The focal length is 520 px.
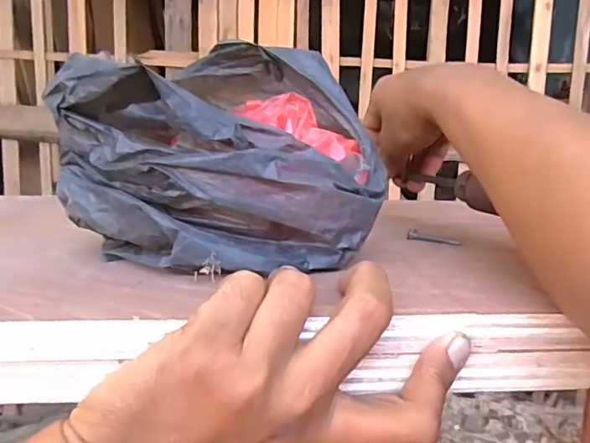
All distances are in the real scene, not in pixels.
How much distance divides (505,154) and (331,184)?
3.48 inches

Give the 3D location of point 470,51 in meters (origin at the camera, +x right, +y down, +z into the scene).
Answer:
(0.607, -0.587, 1.798)

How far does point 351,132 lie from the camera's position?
0.302 metres

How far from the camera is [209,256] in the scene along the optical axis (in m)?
0.249

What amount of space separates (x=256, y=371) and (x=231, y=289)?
0.033 metres

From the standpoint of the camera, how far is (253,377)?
0.184 meters

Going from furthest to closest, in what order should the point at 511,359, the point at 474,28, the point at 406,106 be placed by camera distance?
the point at 474,28 > the point at 406,106 > the point at 511,359

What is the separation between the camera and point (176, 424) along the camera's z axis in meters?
0.187

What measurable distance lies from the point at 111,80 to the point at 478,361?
206 mm

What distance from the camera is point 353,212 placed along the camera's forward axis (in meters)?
0.266

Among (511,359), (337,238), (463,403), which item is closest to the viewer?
(511,359)

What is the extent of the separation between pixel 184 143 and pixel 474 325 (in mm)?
163

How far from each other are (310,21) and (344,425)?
1.770 meters

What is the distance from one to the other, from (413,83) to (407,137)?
0.044 metres

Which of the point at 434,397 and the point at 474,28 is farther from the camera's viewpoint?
the point at 474,28

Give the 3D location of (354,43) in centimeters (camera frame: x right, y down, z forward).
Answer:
(20.7, -62.3, 182.0)

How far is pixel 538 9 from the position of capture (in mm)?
1744

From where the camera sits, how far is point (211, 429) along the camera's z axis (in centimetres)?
18.6

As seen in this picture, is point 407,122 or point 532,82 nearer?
point 407,122

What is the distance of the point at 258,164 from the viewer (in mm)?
245

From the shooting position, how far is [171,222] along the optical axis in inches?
9.78

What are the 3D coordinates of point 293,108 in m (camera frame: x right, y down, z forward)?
(-0.001, -0.065, 0.300)
